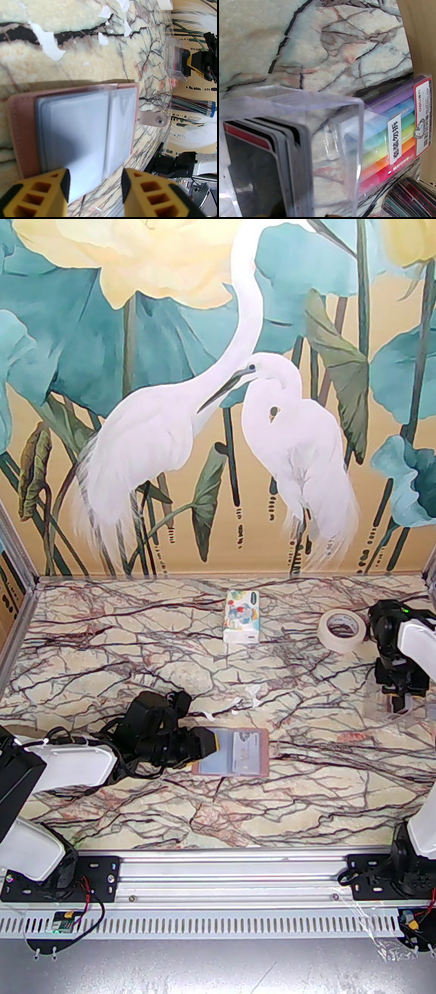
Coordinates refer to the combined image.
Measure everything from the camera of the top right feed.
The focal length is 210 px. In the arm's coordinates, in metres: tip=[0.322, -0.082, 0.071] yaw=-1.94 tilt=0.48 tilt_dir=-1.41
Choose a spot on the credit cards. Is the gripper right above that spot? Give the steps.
Credit cards: pixel (299, 161)
Where the gripper would land: (301, 202)
Offset right in the picture ≈ 0.000 m
Offset up in the picture ≈ 0.022 m
Picture right, in the arm's axes = (cos(yaw), sin(yaw)) = (cos(-1.94), sin(-1.94)) = (-0.361, -0.933)
Picture up, in the arm's axes = (-sin(yaw), cos(yaw)) = (0.933, -0.361)
Move = offset right × picture right + offset up × picture up = 0.000 × (-0.361, -0.933) + 0.022 × (0.933, -0.361) = (0.021, -0.008) m
Goal = tip + move = (0.322, -0.082) + (0.021, -0.008) = (0.343, -0.090) m
Distance to move = √(0.021² + (-0.008)²) = 0.022 m
Lined up (within 0.02 m)? 0.022 ≥ 0.02, so no
